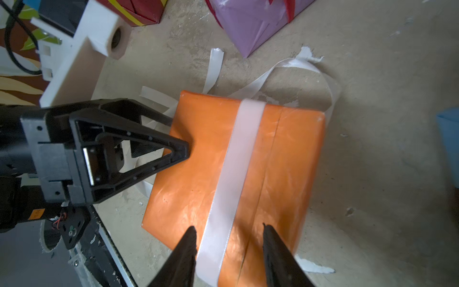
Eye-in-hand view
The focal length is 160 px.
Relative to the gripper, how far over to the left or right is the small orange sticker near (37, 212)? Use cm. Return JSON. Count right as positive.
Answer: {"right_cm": -35.8}
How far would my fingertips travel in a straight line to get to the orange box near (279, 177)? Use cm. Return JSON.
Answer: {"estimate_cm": 4.8}
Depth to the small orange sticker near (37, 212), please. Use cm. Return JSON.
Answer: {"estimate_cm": 29.9}
